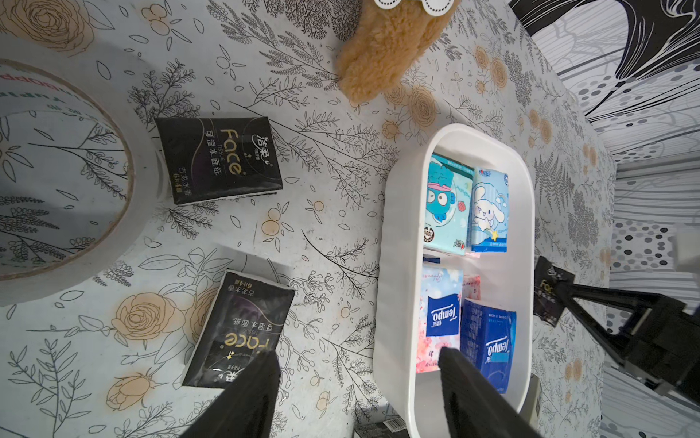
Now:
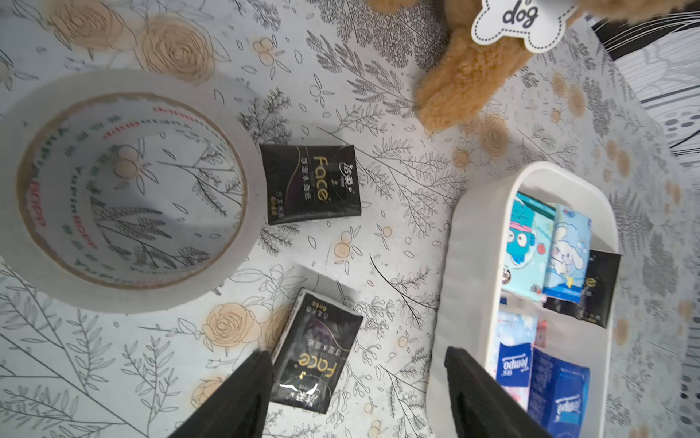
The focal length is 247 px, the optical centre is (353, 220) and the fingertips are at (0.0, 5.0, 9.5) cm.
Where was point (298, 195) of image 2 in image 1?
[206, 170]
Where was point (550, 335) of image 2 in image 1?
[484, 288]
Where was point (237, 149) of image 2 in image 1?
[116, 120]
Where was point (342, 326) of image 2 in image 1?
[272, 301]
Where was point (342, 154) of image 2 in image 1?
[255, 126]
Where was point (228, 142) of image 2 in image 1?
[102, 111]
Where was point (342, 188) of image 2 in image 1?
[257, 161]
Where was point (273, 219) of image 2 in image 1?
[179, 197]
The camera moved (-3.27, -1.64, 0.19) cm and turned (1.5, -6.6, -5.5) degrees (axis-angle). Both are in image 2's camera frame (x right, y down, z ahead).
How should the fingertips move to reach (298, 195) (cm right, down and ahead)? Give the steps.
In image 1: (206, 170)
Lens distortion: small
With the camera's turn undone = (206, 170) rotated by (-1.5, 6.6, 5.5) degrees = (248, 168)
Parallax in x = 248 - 298 = -50 px
Pixels from centre = 248 - 353 = -105 px
Depth = (focal length * move right - pixels from centre * move ahead) / parallax = (247 * (-3.27) - (-105) * 0.19) / (-50) = (-807.69 - (-19.95)) / (-50) = -787.74 / (-50) = 15.8 cm
Right of the camera = (x - centre x) * depth / focal length = (298 - 353) * 15.8 / 247 = -3.5 cm
Down from the camera = (y - centre y) * depth / focal length = (195 - 220) * 15.8 / 247 = -1.6 cm
From the fingertips = (right, down, depth) - fingertips = (-3.5, -1.6, 15.8) - (0.0, 5.0, 9.5) = (-3.5, -6.6, 6.3) cm
Between the fingers? no
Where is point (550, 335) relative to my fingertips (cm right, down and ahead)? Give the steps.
In image 1: (484, 288)
Lens distortion: small
With the camera's turn undone = (484, 288) rotated by (-1.5, 6.6, 5.5) degrees = (516, 315)
Parallax in x = 516 - 550 = -34 px
Pixels from centre = 516 - 353 = 163 px
Depth = (focal length * move right - pixels from centre * move ahead) / parallax = (247 * (-3.27) - 163 * 0.19) / (-34) = (-807.69 - 30.97) / (-34) = -838.66 / (-34) = 24.7 cm
Right of the camera: about 19.7 cm
Down from the camera: about 10.8 cm
From the fingertips = (right, down, depth) - fingertips = (19.7, 10.8, 24.7) - (0.0, 5.0, 9.5) = (19.7, 5.8, 15.2) cm
Between the fingers? no
